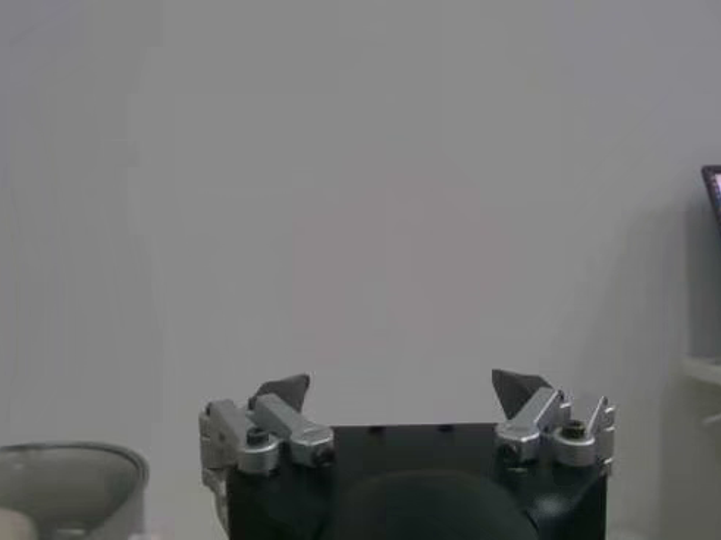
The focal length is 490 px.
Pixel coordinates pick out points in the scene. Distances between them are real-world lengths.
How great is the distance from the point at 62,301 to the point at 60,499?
0.279m

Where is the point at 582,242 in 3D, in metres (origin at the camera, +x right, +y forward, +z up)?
(0.287, 0.608, 0.035)

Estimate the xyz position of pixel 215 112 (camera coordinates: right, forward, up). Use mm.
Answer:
(-173, 593, 189)

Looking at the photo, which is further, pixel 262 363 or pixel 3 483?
pixel 262 363

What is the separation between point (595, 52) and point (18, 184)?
2.405 feet

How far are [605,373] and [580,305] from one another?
9.6 cm

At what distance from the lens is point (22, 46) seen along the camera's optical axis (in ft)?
1.956

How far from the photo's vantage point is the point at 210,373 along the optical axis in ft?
1.972

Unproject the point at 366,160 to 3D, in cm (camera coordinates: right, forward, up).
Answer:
(0.8, 59.8, 13.4)

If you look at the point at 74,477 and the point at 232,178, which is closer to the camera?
the point at 74,477

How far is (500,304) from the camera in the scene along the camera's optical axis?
60.6 centimetres

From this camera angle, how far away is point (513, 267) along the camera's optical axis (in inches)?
23.84

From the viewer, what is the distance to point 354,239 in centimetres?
59.8

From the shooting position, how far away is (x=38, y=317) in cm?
60.4

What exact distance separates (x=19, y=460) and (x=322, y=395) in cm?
30.2

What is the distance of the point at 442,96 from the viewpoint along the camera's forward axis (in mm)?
599

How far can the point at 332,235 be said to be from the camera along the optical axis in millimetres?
597

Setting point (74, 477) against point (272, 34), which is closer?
point (74, 477)

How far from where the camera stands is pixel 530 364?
0.608m

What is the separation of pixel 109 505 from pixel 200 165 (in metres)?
0.376

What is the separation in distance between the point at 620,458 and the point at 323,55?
0.643 m
